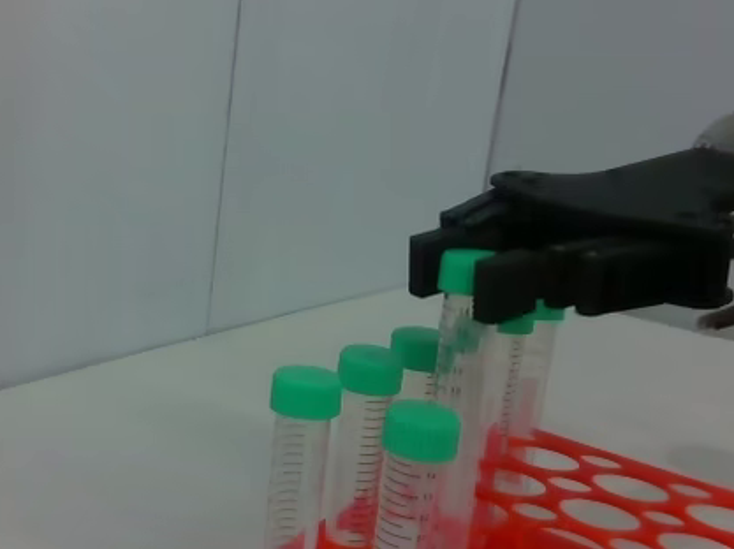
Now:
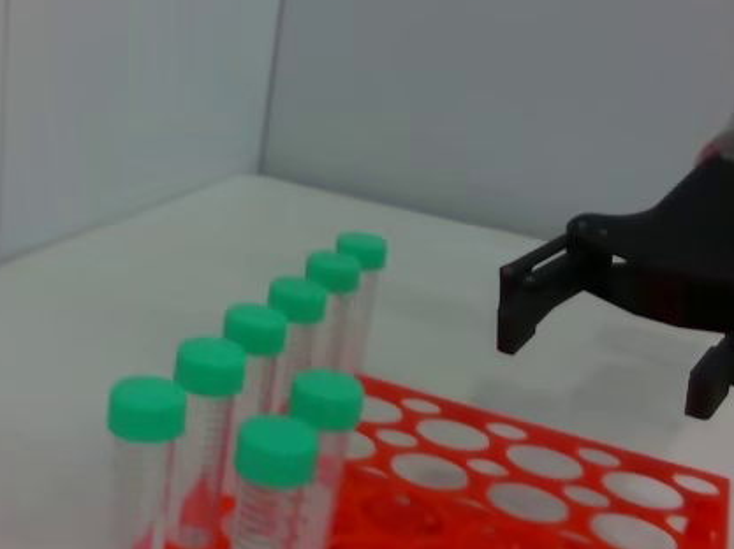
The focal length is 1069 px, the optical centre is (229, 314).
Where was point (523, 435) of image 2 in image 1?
[705, 495]
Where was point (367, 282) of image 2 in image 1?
[543, 332]
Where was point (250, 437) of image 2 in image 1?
[395, 415]
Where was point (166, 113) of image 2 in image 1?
[374, 211]
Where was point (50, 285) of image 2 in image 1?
[252, 356]
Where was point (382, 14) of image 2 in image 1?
[597, 124]
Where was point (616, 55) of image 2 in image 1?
out of view
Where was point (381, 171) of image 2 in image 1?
hidden
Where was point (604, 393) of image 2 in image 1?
out of view
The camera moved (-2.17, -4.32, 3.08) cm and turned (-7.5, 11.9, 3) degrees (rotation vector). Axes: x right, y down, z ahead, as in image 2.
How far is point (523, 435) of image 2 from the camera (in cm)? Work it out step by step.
Match in image 1: (705, 495)
Lens distortion: small
Without the rotation = (705, 495) rotated by (7.5, -11.9, -3) degrees = (459, 328)
Parallax in y = 328 - 435 = -107 px
Pixels from centre = 328 - 314 = 14 px
Depth = (focal length · move down - pixels from centre · move ahead) / parallax = (1069 · (-4.32) - 14 · 3.08) / (-107) = (-4618.08 - 43.12) / (-107) = -4661.2 / (-107) = 43.6 cm
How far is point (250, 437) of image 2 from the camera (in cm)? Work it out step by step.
Match in image 1: (395, 415)
Lens distortion: small
Without the rotation = (395, 415) rotated by (7.5, -11.9, -3) degrees = (173, 271)
Parallax in y = 271 - 437 = -166 px
Pixels from centre = 271 - 314 = -43 px
Depth = (focal length · move down - pixels from centre · move ahead) / parallax = (1069 · (-4.32) - (-43) · 3.08) / (-166) = (-4618.08 - (-132.44)) / (-166) = -4485.64 / (-166) = 27.0 cm
